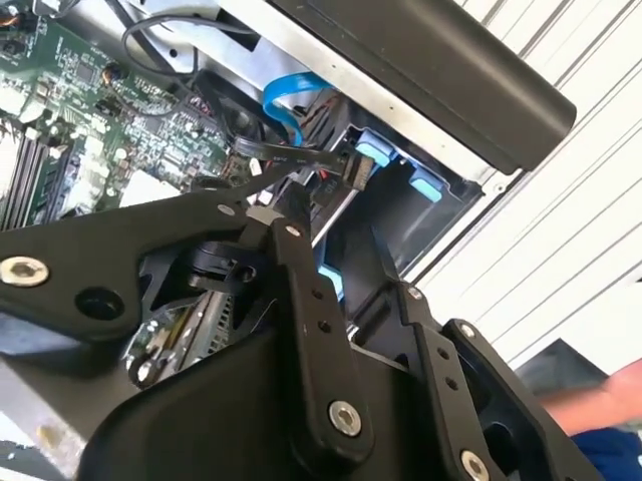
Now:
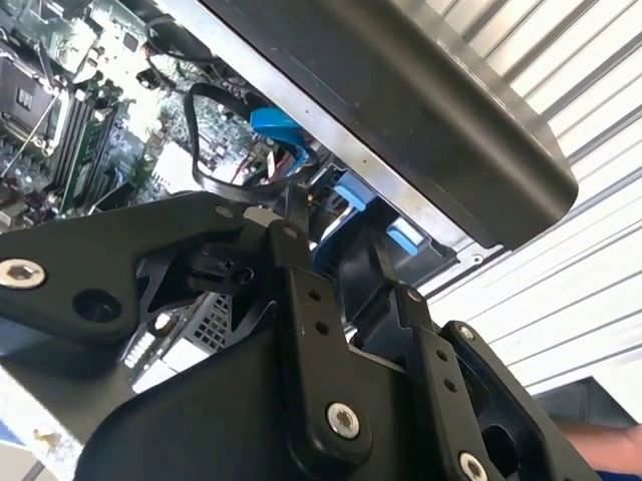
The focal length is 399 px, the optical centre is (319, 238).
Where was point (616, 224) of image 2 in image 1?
[566, 179]
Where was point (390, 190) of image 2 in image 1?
[416, 134]
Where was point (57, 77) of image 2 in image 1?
[0, 121]
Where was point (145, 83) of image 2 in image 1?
[106, 111]
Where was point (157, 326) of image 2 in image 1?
[140, 378]
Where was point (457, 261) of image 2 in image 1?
[482, 194]
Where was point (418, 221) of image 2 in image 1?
[444, 160]
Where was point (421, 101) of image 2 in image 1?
[439, 40]
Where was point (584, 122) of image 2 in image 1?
hidden
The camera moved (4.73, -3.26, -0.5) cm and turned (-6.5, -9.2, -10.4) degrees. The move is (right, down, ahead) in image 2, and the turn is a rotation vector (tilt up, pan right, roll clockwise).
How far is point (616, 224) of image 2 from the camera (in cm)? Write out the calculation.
In image 1: (566, 179)
Lens distortion: small
Corrected for the turn = (566, 179) rotated by (6.5, 9.2, 10.4) degrees = (684, 180)
Parallax in x = 684 - 616 = 68 px
Pixels from centre = 684 - 319 = 365 px
Depth = (focal length × move right - pixels from centre × move ahead) / parallax = (399 × 4.73 - 365 × (-0.5)) / 68 = (1887.27 - (-182.5)) / 68 = 2069.77 / 68 = 30.4 cm
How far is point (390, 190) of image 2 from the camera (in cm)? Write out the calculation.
In image 1: (416, 134)
Lens distortion: small
Corrected for the turn = (416, 134) rotated by (6.5, 9.2, 10.4) degrees = (516, 104)
Parallax in x = 516 - 390 = 126 px
Pixels from centre = 516 - 319 = 197 px
Depth = (focal length × move right - pixels from centre × move ahead) / parallax = (399 × 4.73 - 197 × (-0.5)) / 126 = (1887.27 - (-98.5)) / 126 = 1985.77 / 126 = 15.8 cm
